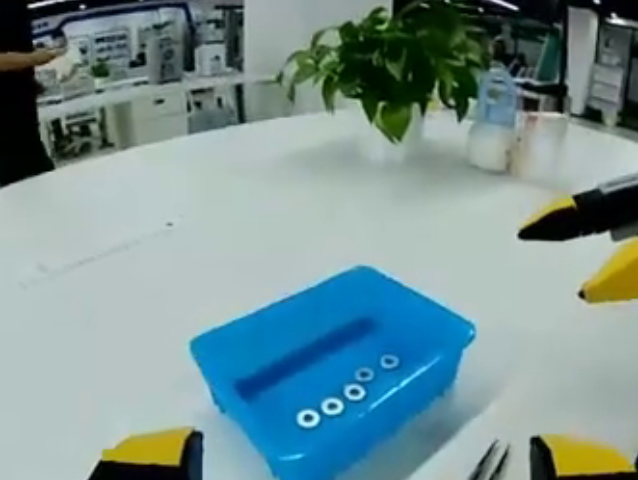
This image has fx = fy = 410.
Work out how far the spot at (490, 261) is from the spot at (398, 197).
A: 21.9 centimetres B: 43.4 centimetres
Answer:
A
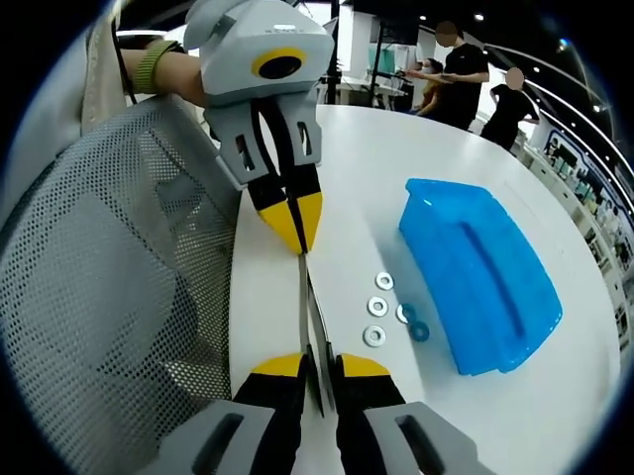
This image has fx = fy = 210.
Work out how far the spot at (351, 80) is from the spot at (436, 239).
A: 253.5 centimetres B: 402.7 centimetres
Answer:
A
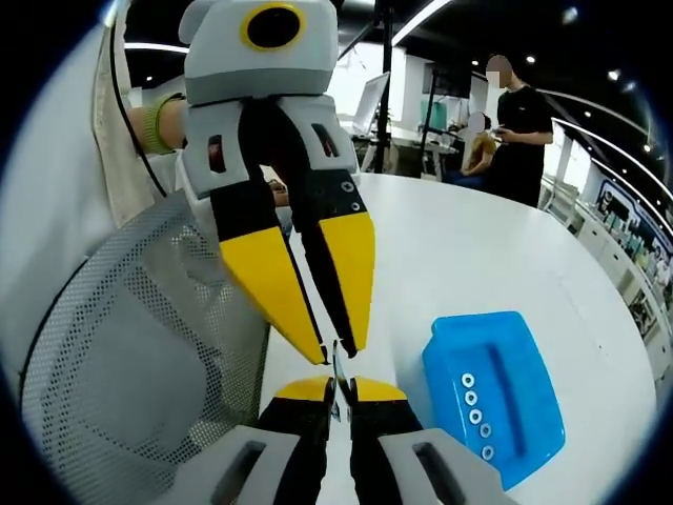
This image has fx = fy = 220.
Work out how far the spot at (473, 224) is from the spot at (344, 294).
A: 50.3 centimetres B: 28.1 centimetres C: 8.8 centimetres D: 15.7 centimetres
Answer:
A
